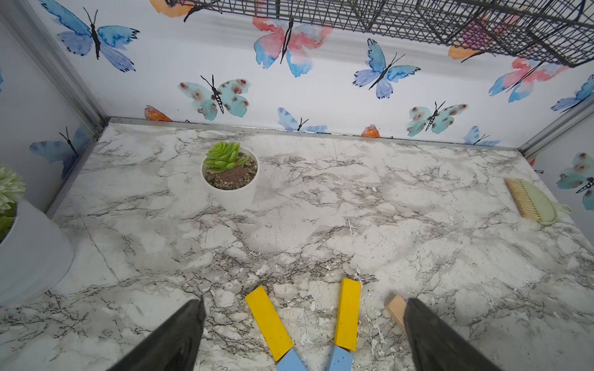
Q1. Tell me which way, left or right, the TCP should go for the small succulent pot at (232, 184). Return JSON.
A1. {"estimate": "left"}

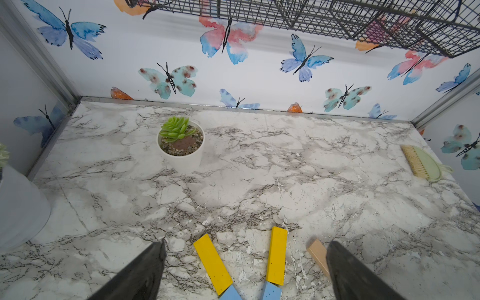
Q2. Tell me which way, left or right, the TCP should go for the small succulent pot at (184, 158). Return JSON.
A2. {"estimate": "left"}

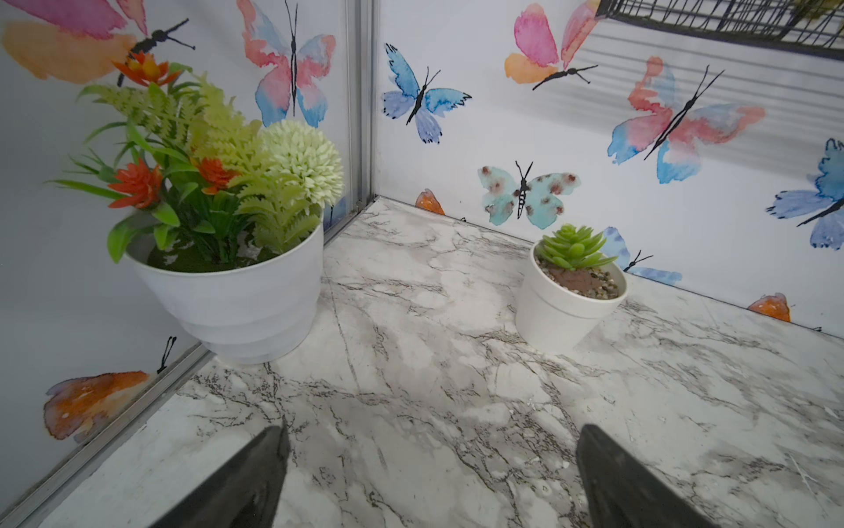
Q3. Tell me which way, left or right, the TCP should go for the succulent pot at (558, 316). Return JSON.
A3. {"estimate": "right"}

